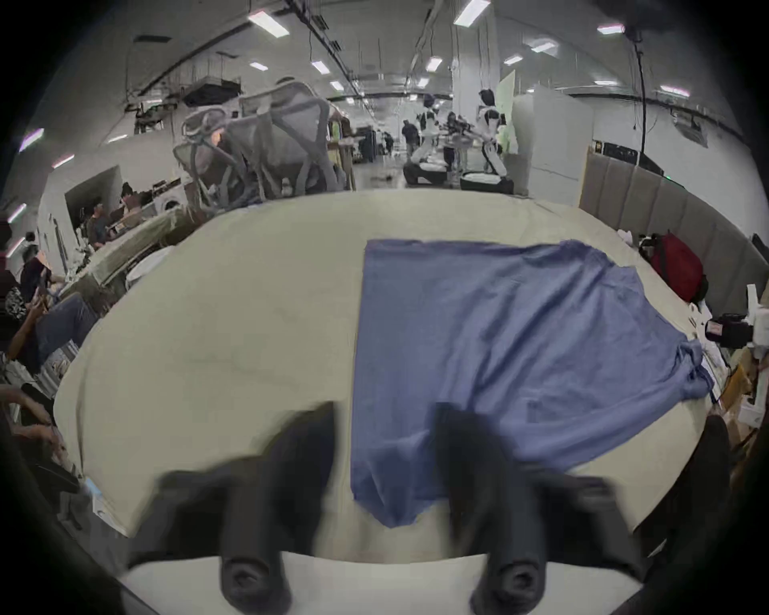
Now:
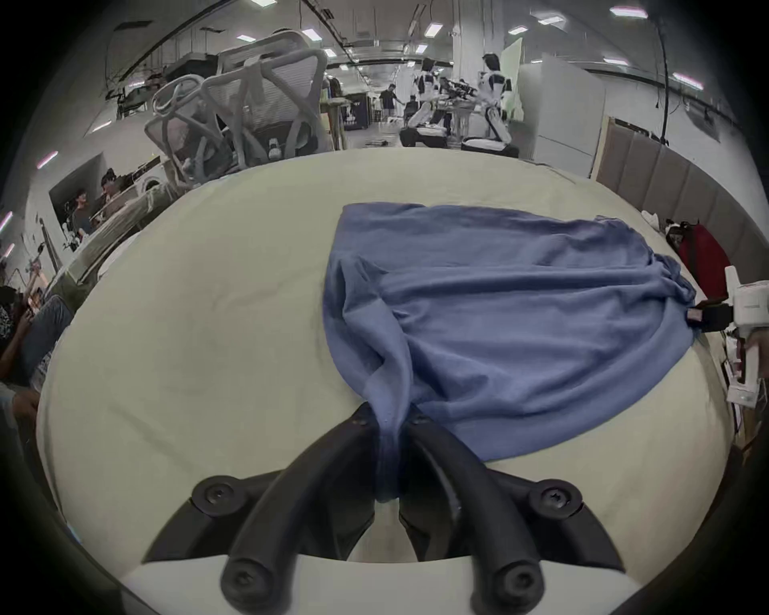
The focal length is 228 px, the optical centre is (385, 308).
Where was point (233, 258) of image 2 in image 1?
[289, 271]
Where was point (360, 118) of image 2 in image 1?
[365, 151]
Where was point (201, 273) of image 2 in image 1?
[263, 280]
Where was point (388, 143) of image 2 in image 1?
[392, 178]
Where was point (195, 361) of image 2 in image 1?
[275, 329]
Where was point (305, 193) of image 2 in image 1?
[333, 229]
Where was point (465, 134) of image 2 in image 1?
[464, 168]
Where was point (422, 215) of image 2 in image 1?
[420, 248]
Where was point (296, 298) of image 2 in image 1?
[343, 295]
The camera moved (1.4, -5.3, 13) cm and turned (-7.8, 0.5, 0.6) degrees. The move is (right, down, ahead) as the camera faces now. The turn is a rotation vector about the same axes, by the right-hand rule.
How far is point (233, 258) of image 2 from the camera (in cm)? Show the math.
Same point in image 1: (289, 271)
Lens distortion: too large to triangulate
Depth ≈ 24.4 cm
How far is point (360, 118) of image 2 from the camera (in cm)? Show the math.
Same point in image 1: (365, 151)
Lens distortion: too large to triangulate
Depth ≈ 533.1 cm
